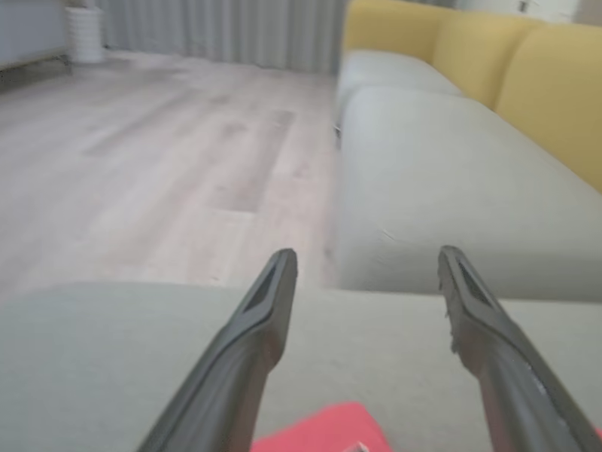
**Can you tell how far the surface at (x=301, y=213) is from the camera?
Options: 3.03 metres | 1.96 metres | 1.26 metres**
1.26 metres

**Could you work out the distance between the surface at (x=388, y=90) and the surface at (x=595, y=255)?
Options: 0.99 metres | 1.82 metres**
0.99 metres

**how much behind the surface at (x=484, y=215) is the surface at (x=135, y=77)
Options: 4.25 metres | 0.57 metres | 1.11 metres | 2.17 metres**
2.17 metres

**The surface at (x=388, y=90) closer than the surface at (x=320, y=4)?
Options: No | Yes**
Yes

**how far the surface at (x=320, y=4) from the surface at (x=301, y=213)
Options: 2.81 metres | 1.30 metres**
2.81 metres

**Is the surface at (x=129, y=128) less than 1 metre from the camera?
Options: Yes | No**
No

